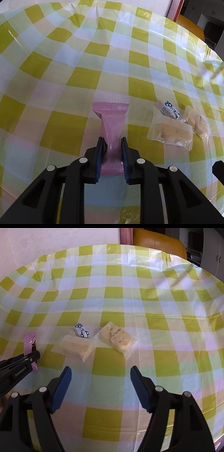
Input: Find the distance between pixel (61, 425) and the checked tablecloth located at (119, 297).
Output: 33.6 centimeters
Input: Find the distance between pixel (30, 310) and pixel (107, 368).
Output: 31.9 centimeters
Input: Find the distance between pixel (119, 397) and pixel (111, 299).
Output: 25.4 centimeters
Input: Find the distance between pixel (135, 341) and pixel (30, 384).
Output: 22.3 centimeters
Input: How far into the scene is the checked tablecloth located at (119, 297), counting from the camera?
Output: 29.6 centimeters
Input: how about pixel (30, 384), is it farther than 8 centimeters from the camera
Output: yes
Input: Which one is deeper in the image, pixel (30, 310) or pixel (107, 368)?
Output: pixel (30, 310)
